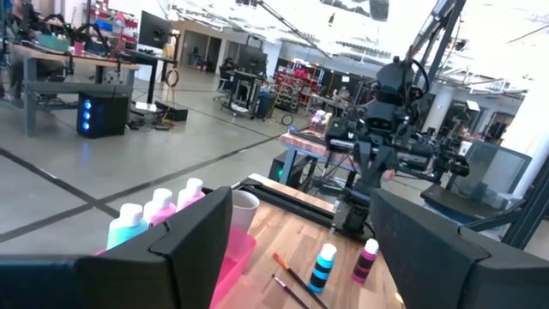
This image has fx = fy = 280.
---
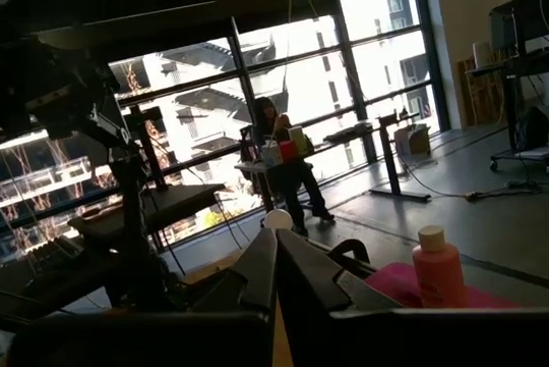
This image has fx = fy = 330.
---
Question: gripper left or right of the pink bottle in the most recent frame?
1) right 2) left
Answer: 2

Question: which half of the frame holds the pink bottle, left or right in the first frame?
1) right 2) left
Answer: 2

